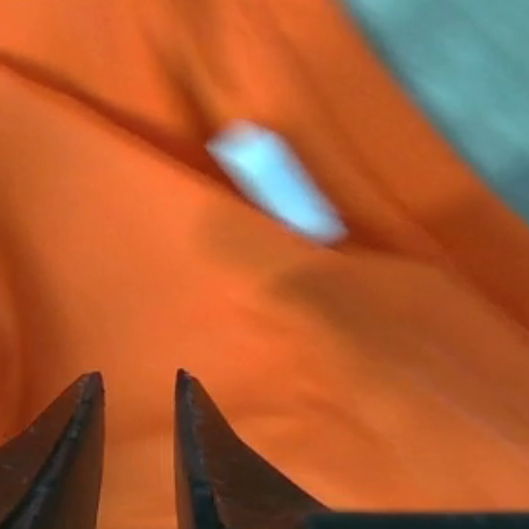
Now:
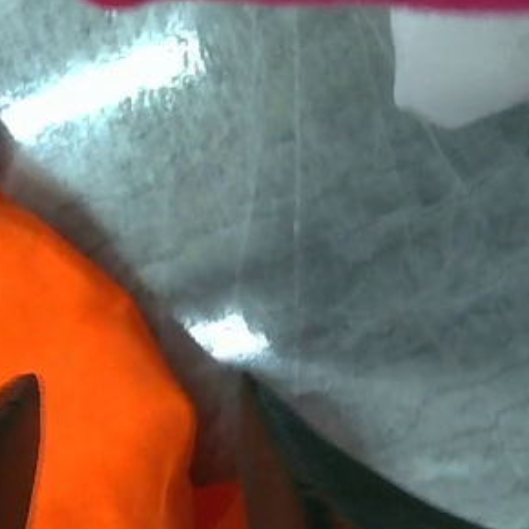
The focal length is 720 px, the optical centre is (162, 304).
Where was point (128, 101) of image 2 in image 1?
out of view
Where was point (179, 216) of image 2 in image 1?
out of view
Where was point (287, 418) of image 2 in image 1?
on the gripper
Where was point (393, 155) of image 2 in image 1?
out of view
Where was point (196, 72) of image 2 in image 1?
out of view
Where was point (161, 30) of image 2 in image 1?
out of view
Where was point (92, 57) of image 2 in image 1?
out of view
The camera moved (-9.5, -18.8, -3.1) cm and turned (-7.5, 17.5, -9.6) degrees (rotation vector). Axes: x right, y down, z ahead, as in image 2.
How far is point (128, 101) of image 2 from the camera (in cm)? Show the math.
In image 1: out of view, so can't triangulate
Estimated depth ≈ 14.9 cm
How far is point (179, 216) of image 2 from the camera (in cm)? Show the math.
In image 1: out of view, so can't triangulate
Estimated depth ≈ 15.5 cm
